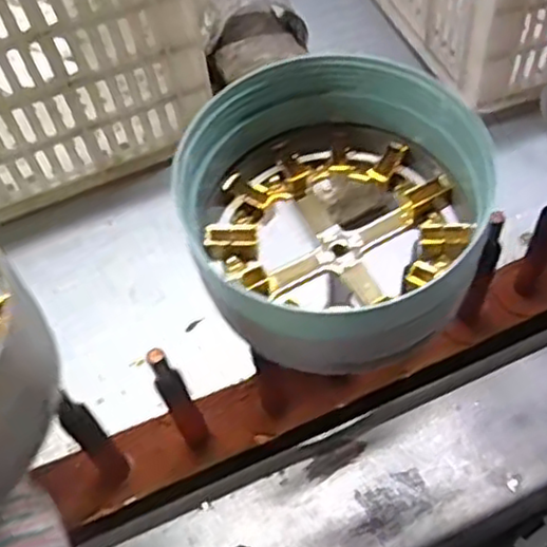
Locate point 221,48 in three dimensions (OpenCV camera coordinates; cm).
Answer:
(-4.4, -20.0, 65.3)

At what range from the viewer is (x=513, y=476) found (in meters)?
0.485

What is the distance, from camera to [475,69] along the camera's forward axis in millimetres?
607

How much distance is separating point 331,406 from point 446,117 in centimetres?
23.9

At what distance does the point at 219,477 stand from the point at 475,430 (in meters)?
0.178

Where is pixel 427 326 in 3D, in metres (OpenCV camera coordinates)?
(0.068, 0.023, 0.314)

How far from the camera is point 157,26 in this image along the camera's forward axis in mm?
544

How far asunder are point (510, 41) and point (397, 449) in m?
0.341

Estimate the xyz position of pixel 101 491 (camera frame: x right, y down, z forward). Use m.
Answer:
(-0.103, 0.134, 0.482)

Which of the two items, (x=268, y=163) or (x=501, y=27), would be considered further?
(x=501, y=27)

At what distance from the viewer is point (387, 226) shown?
0.372 m

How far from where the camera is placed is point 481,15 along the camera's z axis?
56.3 centimetres

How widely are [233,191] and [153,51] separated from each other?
0.742ft

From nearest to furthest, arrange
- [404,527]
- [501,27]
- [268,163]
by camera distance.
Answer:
[268,163] → [404,527] → [501,27]

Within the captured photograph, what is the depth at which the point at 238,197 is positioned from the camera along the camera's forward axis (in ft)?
1.235

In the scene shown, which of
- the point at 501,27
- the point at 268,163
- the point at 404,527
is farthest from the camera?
the point at 501,27

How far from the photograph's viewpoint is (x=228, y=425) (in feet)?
1.632

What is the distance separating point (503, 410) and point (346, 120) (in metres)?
0.254

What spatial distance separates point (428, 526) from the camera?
18.55 inches

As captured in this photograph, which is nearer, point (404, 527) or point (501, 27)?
point (404, 527)

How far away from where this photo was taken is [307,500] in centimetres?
49.3

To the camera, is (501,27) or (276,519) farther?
(501,27)

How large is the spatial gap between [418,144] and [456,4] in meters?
0.301
